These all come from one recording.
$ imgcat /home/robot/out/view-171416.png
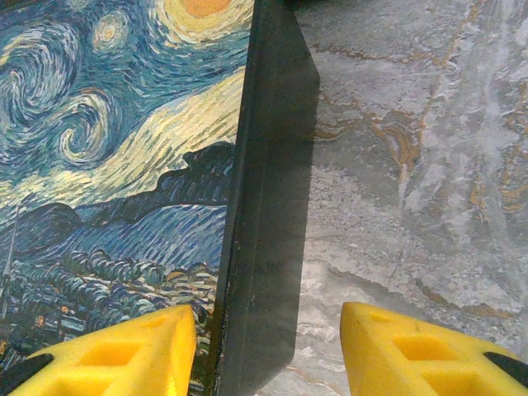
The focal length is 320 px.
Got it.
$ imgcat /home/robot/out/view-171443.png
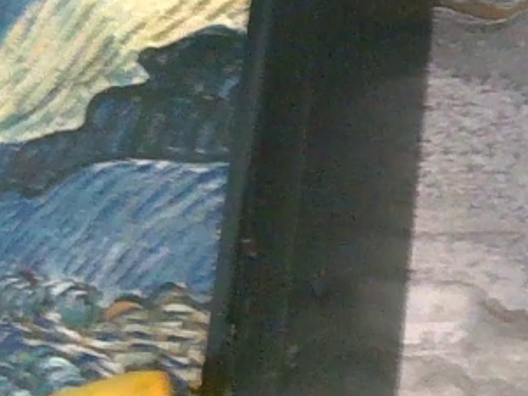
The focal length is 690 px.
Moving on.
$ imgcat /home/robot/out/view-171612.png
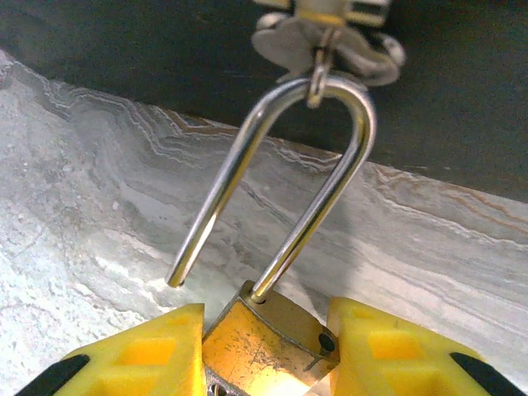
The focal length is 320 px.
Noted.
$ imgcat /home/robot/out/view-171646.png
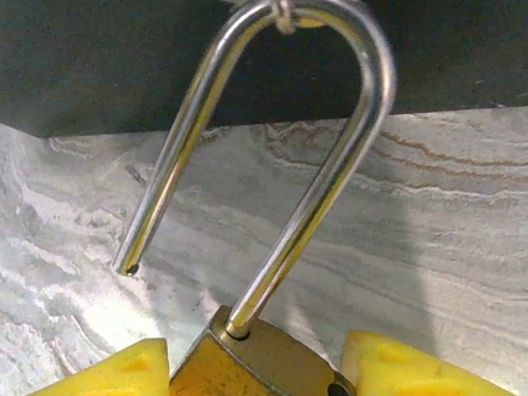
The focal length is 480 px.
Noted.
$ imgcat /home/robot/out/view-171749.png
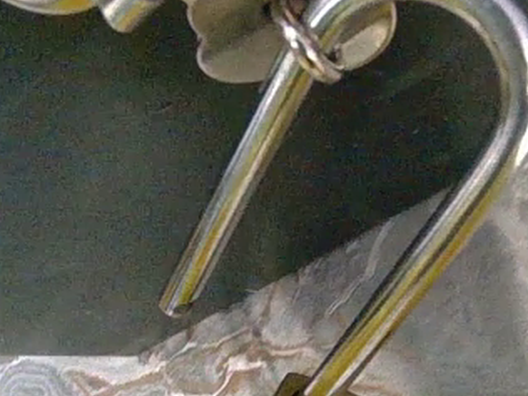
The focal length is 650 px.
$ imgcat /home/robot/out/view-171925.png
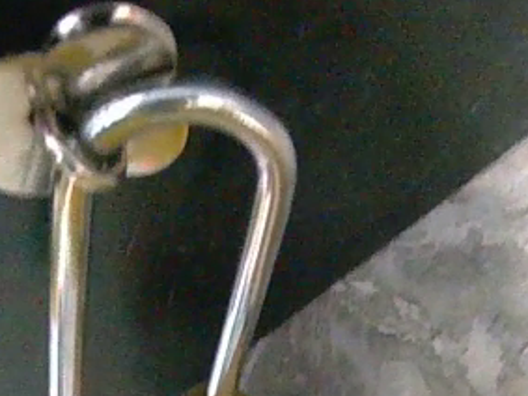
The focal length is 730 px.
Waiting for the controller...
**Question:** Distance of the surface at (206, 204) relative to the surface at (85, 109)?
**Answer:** Going straight from the surface at (85, 109) to the surface at (206, 204) covers 2.4 centimetres.

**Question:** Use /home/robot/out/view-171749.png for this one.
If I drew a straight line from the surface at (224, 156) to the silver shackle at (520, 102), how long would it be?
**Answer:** Measured point to point, the surface at (224, 156) and the silver shackle at (520, 102) are 4.0 centimetres apart.

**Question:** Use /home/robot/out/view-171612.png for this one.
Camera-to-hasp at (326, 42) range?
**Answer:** The camera is separated from the hasp at (326, 42) by 4.2 centimetres.

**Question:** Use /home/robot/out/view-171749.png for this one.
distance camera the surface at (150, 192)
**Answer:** Relative to the camera, the surface at (150, 192) sits at a depth of 9.1 centimetres.

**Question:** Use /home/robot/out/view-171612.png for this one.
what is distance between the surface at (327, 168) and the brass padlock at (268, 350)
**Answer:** The distance separating the surface at (327, 168) and the brass padlock at (268, 350) is roughly 5.7 centimetres.

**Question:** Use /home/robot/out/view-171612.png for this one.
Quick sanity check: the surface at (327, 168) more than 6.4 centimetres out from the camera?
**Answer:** yes

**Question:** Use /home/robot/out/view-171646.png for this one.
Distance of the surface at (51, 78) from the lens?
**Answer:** Seen from the camera, the surface at (51, 78) lies at a depth of 10.3 centimetres.

